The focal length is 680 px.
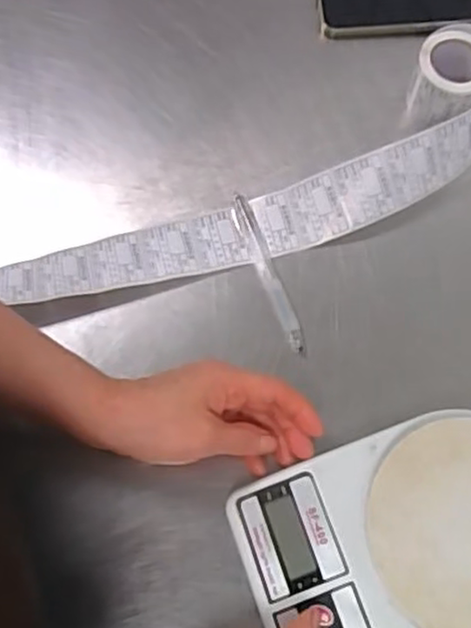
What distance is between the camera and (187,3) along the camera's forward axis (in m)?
0.606

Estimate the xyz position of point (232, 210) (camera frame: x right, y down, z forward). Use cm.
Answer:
(-0.2, -8.2, 53.2)

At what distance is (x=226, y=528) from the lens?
1.533 feet

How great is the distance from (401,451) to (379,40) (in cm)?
36.1

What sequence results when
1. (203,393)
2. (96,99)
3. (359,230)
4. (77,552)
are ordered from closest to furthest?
(203,393), (77,552), (359,230), (96,99)

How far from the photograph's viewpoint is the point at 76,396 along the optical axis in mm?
418

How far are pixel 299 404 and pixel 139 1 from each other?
1.310 ft

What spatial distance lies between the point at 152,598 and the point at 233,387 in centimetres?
15.3

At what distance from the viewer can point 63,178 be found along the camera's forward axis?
0.556 metres

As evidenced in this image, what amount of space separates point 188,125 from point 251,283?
151mm

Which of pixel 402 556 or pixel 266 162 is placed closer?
pixel 402 556

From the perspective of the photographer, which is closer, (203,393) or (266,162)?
(203,393)

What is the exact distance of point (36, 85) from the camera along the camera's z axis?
0.585 m

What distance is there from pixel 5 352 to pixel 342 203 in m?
0.263

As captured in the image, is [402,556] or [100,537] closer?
[402,556]

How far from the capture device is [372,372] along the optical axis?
505 mm

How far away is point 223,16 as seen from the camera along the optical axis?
1.976ft

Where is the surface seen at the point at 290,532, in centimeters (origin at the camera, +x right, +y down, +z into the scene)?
(3.7, 14.2, 45.2)

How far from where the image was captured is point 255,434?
0.453 metres

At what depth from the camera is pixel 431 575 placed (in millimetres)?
424

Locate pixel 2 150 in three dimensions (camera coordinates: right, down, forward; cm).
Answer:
(-19.1, -13.6, 56.4)

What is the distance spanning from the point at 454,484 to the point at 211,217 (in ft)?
0.864

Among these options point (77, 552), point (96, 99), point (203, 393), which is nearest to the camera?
point (203, 393)
